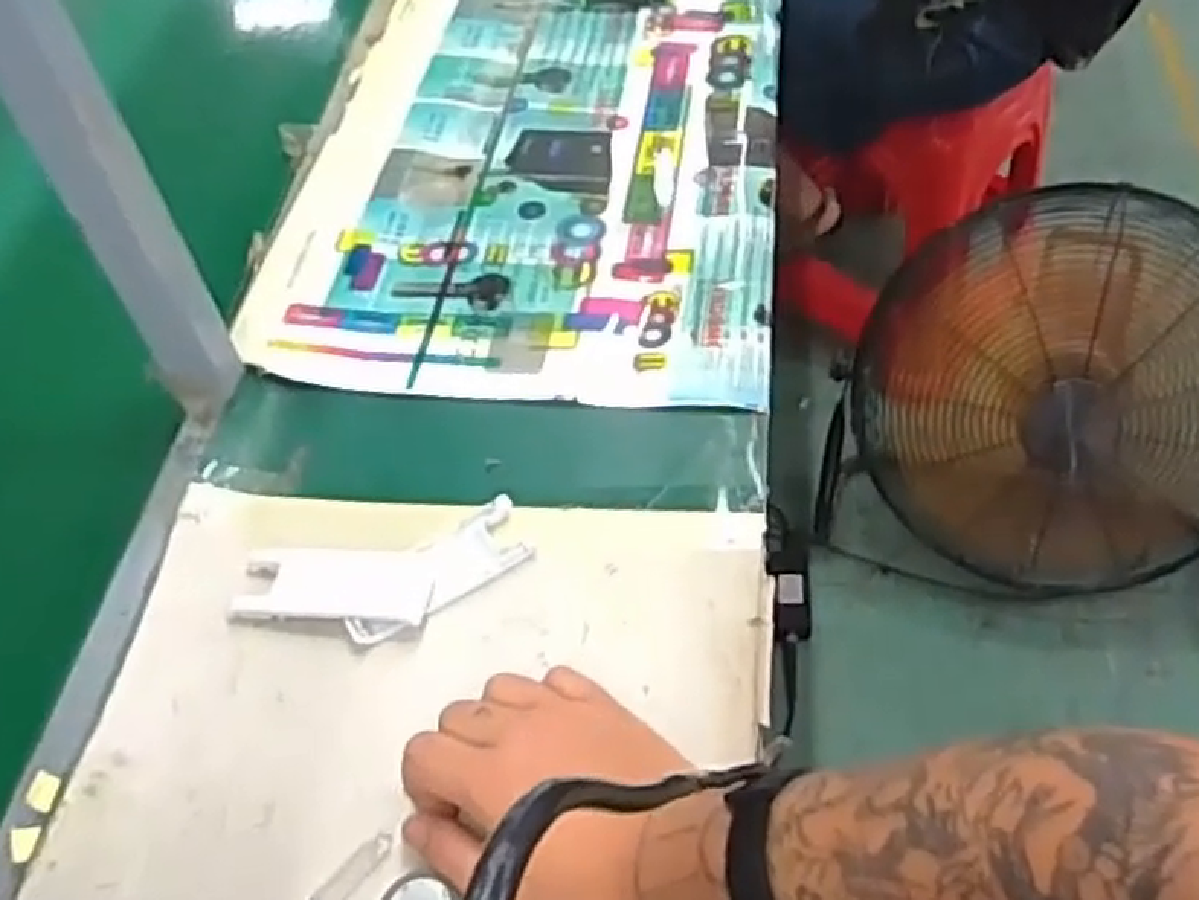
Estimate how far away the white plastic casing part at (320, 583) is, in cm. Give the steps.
Endpoints: (233, 599), (428, 608)
Real size ≈ 10.2 cm
Apparent size = √((428 - 233)² + (608 - 599)²) = 195 px
Focal length ≈ 1090 px
Distance = focal length · real size / apparent size = 1090 · 10.2 / 195 = 57.0 cm
